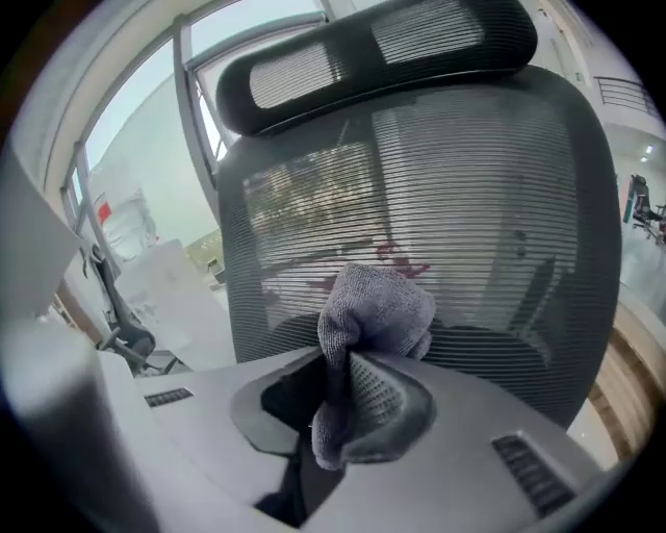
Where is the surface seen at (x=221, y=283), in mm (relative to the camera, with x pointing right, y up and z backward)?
(-785, -109, -935)

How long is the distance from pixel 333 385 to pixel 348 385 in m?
0.010

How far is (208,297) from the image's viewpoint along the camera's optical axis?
0.710m

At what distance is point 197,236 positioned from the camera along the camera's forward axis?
36.31 inches

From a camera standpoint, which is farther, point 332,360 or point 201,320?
point 201,320

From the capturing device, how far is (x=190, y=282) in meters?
0.612

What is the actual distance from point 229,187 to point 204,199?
954 mm

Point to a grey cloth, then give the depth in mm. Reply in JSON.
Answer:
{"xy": [376, 305], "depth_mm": 100}

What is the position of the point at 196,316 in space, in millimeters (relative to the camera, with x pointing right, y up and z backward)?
(-682, -239, -602)

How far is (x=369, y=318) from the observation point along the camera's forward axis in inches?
3.93

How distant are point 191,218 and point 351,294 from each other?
1.309 meters

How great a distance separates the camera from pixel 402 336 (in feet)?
0.336

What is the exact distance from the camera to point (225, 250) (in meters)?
0.226

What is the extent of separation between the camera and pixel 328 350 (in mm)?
95

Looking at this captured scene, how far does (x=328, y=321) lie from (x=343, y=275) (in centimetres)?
3.2

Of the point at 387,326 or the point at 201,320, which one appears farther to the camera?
the point at 201,320

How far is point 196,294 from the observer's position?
63.1 centimetres
